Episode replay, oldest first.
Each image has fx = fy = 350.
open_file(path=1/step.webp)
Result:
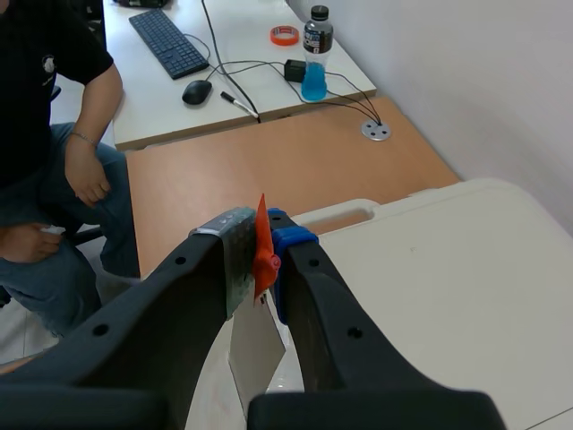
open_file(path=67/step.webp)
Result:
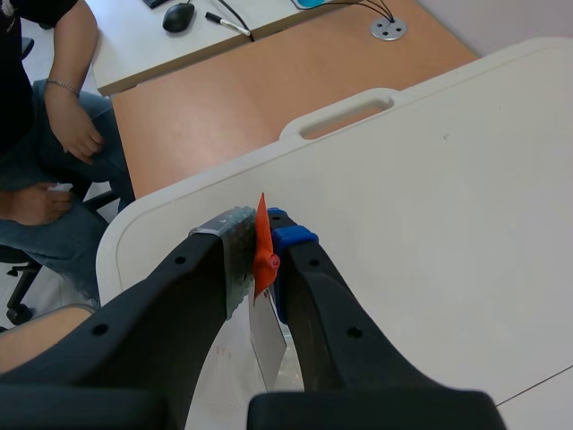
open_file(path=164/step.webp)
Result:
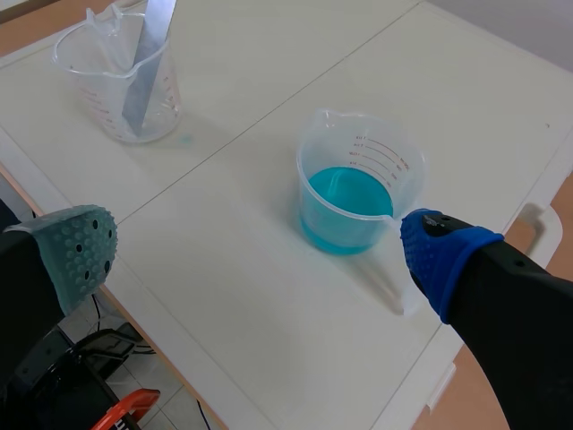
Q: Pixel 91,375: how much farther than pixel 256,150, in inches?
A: Around 2.8 in deeper.
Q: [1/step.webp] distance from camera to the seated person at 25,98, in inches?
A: The camera is 29.2 in from the seated person at 25,98.
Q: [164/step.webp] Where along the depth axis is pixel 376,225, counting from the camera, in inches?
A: That's 9.2 in.
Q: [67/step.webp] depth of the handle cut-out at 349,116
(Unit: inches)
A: 14.5 in.
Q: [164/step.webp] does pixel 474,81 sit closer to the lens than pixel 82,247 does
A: no
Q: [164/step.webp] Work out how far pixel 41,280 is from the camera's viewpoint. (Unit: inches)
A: 3.3 in from the camera.
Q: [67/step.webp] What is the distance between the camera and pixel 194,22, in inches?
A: I'd say 31.4 in.
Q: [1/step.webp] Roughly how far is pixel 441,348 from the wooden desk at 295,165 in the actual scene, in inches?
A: Around 20.8 in.
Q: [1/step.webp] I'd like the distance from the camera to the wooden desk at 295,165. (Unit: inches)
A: Close to 31.5 in.
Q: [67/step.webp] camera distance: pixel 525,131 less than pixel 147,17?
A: yes
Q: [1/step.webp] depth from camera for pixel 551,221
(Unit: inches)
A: I'd say 17.6 in.
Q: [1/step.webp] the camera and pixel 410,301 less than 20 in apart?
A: yes
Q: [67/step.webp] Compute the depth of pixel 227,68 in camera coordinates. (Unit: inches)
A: That's 28.8 in.
